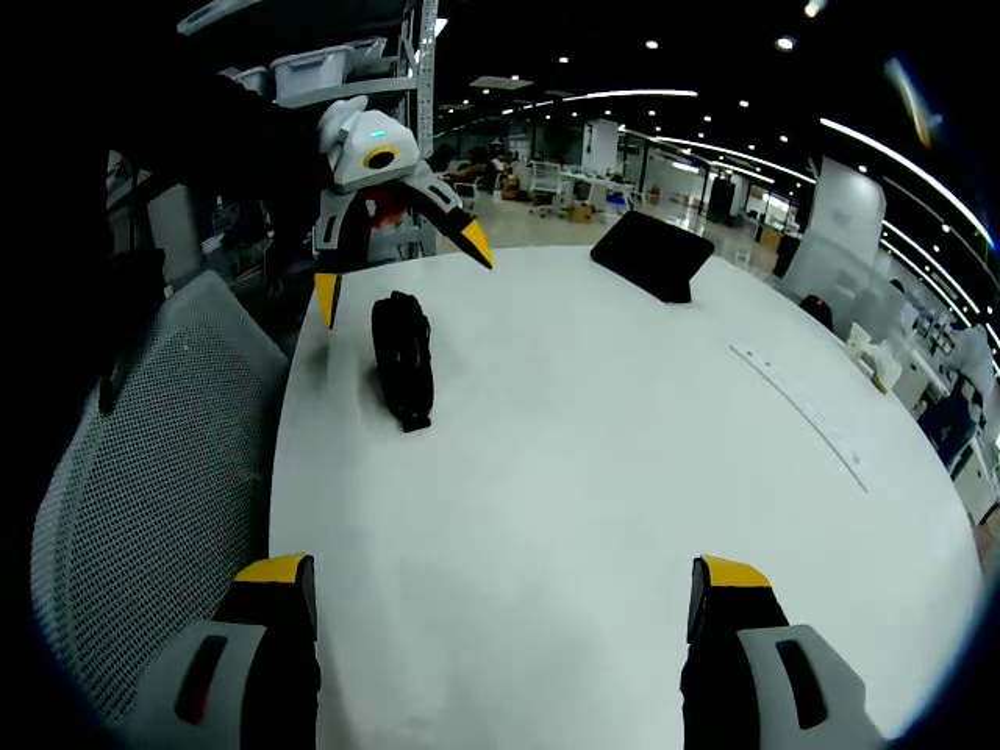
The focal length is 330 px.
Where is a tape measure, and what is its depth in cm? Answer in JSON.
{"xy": [403, 355], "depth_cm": 26.2}
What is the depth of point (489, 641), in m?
0.15
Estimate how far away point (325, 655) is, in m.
0.13
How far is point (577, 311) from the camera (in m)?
0.42
